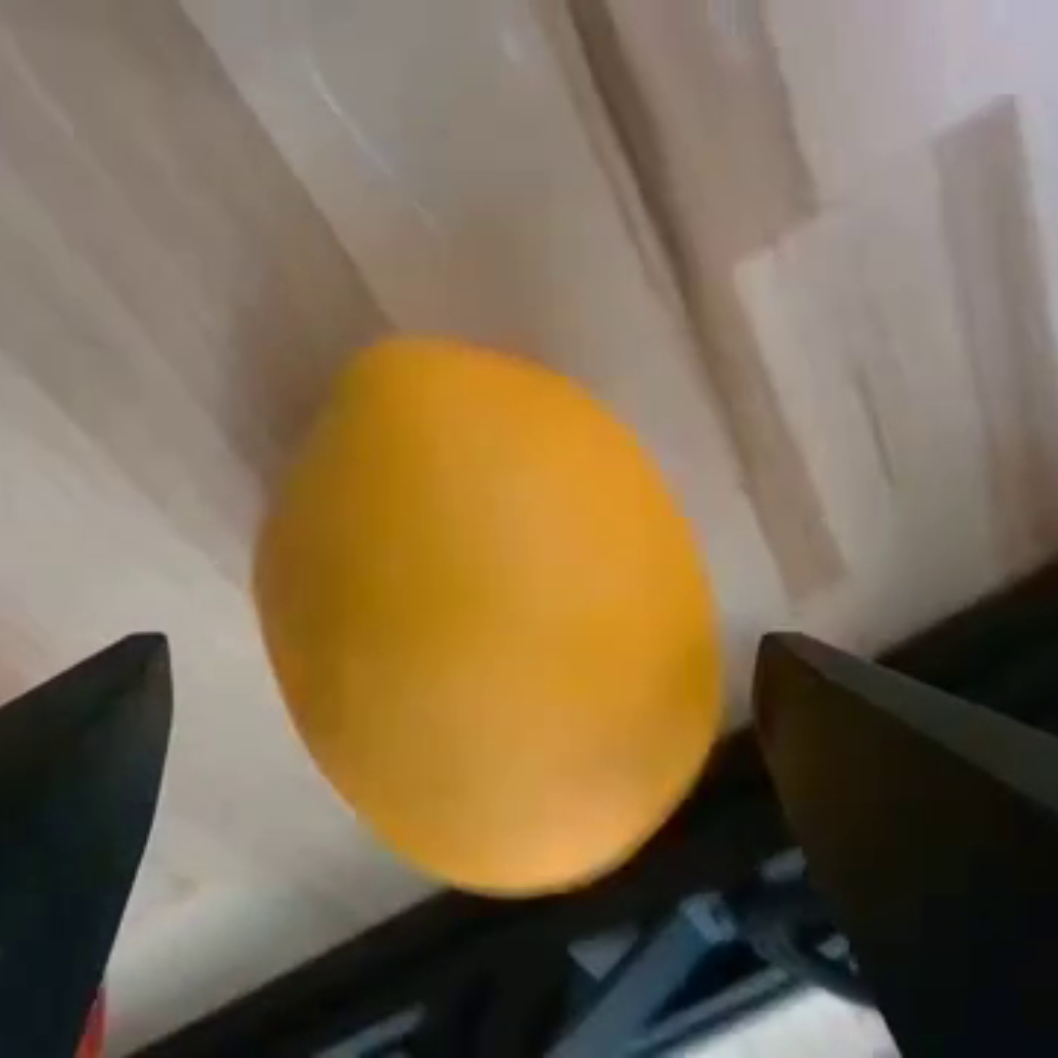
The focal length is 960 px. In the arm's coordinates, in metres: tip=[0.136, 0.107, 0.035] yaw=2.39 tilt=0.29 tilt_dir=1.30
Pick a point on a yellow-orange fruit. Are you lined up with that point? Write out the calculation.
Yellow-orange fruit: at (486, 606)
Going straight down, the gripper lands at: (492, 686)
Error right in the image ≈ -0.002 m
Error up in the image ≈ 0.012 m
Image right, in the arm's axes = (cos(yaw), sin(yaw)) = (cos(2.39), sin(2.39)) = (-0.731, 0.683)
Image up, in the arm's axes = (-sin(yaw), cos(yaw)) = (-0.683, -0.731)
Move = error right * image right + error up * image up = -0.002 * (-0.731, 0.683) + 0.012 * (-0.683, -0.731) = (-0.007, -0.010) m
Target = tip + move = (0.136, 0.107) + (-0.007, -0.010) = (0.129, 0.097) m
Length of the move = sqrt((-0.007)^2 + (-0.010)^2) = 0.012 m
Lined up (within 0.02 m)? 0.012 < 0.02, so yes
